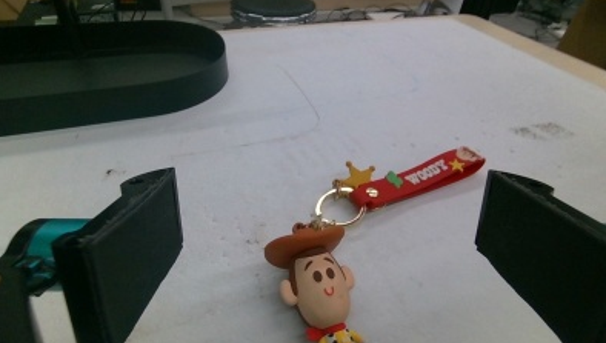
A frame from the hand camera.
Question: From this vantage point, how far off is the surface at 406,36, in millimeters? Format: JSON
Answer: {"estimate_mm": 460}

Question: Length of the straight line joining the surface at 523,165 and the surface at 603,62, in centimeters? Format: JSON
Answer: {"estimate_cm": 208.5}

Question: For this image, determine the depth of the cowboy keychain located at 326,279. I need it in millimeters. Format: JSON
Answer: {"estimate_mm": 143}

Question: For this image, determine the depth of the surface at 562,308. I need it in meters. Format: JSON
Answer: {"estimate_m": 0.071}

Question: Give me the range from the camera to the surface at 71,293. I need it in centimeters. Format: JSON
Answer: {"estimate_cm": 5.7}

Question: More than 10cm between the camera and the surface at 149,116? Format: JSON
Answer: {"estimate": true}

